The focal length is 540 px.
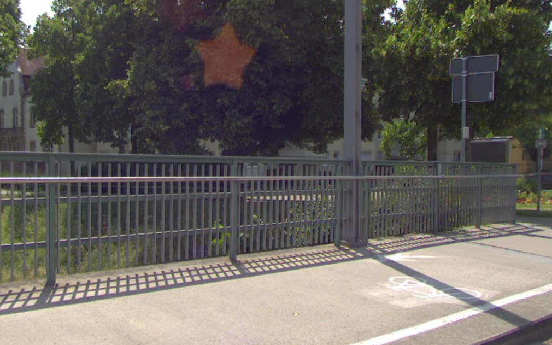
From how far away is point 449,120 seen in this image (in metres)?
19.4

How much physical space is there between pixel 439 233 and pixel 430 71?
753 cm

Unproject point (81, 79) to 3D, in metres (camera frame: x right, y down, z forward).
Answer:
(-11.05, -5.08, 29.48)

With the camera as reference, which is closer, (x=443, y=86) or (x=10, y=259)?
(x=443, y=86)

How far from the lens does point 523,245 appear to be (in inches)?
376

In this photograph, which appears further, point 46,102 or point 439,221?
point 46,102

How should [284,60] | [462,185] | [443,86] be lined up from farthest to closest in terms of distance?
[284,60] > [443,86] > [462,185]

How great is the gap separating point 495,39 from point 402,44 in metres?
2.84

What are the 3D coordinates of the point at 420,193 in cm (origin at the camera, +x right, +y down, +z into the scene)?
(260, 37, 1053)

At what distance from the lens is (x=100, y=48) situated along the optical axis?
26509 millimetres

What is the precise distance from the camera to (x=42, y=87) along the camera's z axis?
94.4 feet

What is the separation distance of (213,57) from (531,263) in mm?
13454

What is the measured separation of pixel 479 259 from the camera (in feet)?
26.3

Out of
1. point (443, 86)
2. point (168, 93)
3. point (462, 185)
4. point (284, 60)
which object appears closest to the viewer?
point (462, 185)

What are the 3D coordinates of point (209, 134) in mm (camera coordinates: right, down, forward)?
(-2327, -1272, 18744)

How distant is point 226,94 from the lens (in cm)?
1878

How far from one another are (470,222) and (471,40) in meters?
6.56

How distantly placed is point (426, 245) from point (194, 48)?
11785 millimetres

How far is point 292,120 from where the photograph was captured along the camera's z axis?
69.5 ft

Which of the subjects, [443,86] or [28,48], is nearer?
[443,86]

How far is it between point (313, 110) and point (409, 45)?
14.9ft

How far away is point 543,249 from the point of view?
9131 mm

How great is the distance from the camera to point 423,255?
8.12 m
